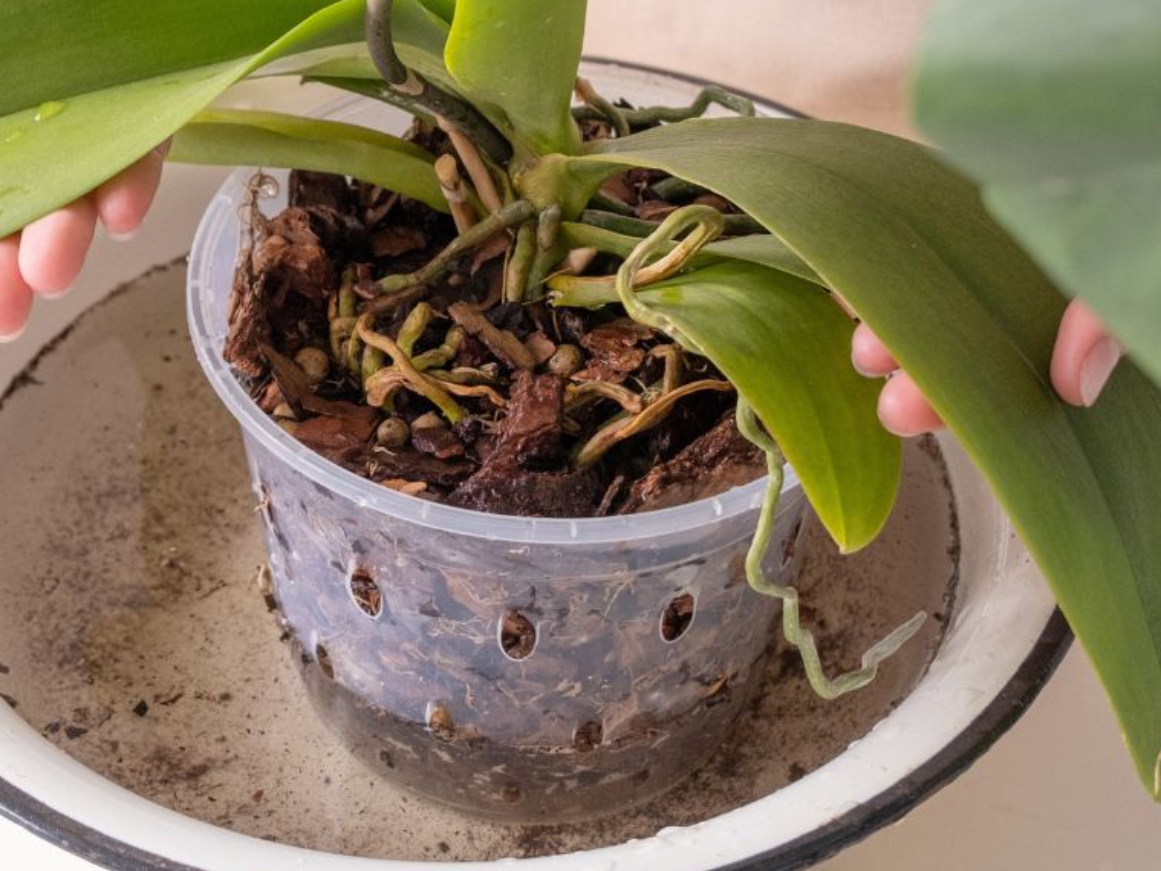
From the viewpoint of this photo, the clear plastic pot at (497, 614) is 593 millimeters away.
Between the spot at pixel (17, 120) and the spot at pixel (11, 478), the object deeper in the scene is the spot at pixel (11, 478).
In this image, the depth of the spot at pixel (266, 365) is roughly 611 millimeters.
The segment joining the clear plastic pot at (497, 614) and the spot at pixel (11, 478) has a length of 169 millimeters.
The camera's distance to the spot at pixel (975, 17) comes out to 391 millimeters.
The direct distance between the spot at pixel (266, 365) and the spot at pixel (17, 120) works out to 79 millimeters.
